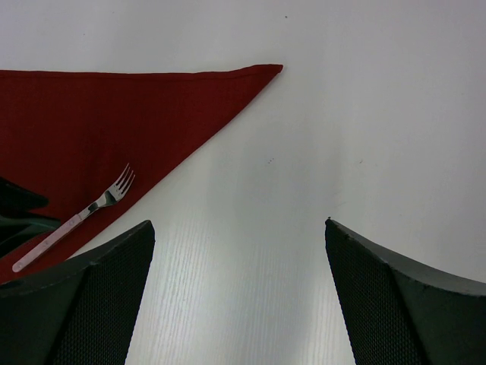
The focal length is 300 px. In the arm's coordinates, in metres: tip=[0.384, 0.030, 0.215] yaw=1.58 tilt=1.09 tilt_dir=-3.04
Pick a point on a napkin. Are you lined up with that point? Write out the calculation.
Napkin: pixel (73, 127)
Spot straight below the gripper: (269, 238)
Gap right in the image ≈ -0.275 m
Gap up in the image ≈ 0.159 m
Image right, in the arm's axes = (cos(yaw), sin(yaw)) = (cos(1.58), sin(1.58)) = (-0.009, 1.000)
Image up, in the arm's axes = (-sin(yaw), cos(yaw)) = (-1.000, -0.009)
Move = gap right × image right + gap up × image up = -0.275 × (-0.009, 1.000) + 0.159 × (-1.000, -0.009) = (-0.157, -0.276) m
Target = tip + move = (0.384, 0.030) + (-0.157, -0.276) = (0.227, -0.246) m
Distance to move = √((-0.157)² + (-0.276)²) = 0.318 m
Lined up (within 0.02 m)? 0.318 ≥ 0.02, so no
